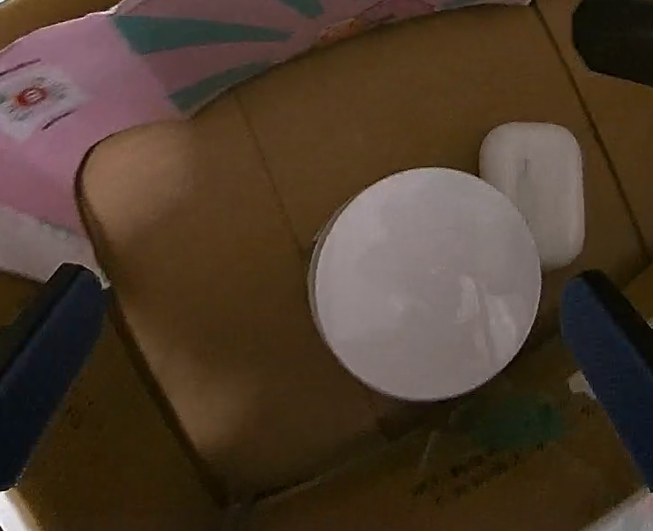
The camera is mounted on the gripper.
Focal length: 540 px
Determine the distance from the spot at x=392, y=84 to the spot at x=199, y=195. I need it in centimetres. Tell me briefly.
approx 8.5 cm
Say which is more distant from the camera: the spot at x=392, y=84 or the spot at x=26, y=39. Tell me briefly.
The spot at x=392, y=84.
From where this photo was taken, how far away is the spot at x=542, y=352 in centimetres? Tell me briefly.
20.5 cm from the camera.
Okay, the spot at x=482, y=512 versus the spot at x=370, y=22: which one's closer to the camera? Tell me briefly.
The spot at x=482, y=512 sits closer.
Depth reading at the spot at x=199, y=195 in centimetres? Tell me briefly.
I'd say 19.6 cm.
Along the viewing direction, how far away is the spot at x=455, y=231 in centimetres? Tell me briefly.
The depth is 15.7 cm.
Distance of the spot at x=455, y=231 relative to the spot at x=370, y=22 in centimetres? Tell me briefly.
It comes to 8.5 cm.
Judging from the image, how far is the spot at x=542, y=352 from the spot at x=26, y=39 in centimetres? Tell me briefly.
My estimate is 20.6 cm.
